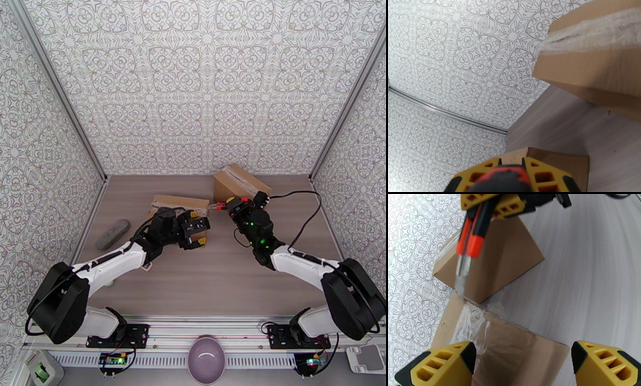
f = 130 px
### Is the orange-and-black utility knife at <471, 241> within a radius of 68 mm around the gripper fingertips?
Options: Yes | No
No

